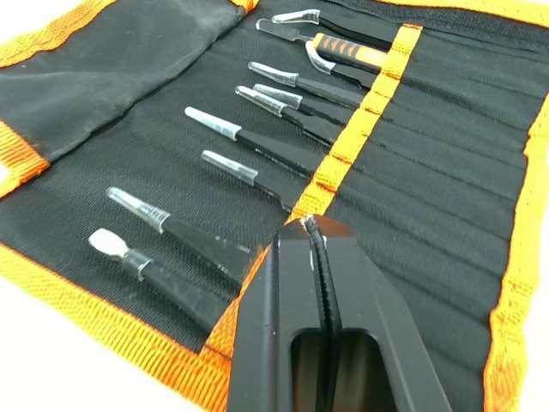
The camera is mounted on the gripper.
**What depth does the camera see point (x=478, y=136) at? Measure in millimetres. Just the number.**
147

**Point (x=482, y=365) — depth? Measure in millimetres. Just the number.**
94

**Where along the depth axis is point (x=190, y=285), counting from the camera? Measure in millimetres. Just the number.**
108

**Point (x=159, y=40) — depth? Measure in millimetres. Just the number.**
176

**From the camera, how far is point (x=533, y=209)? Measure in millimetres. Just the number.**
125

